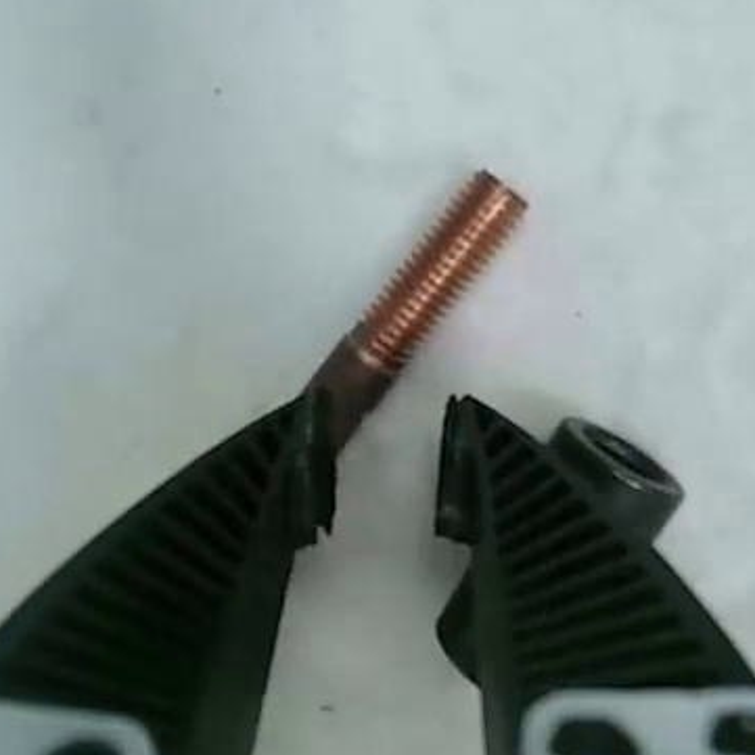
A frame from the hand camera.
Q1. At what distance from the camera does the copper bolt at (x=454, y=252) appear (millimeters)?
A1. about 118 mm

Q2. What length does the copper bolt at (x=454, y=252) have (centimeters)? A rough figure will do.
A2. about 4 cm

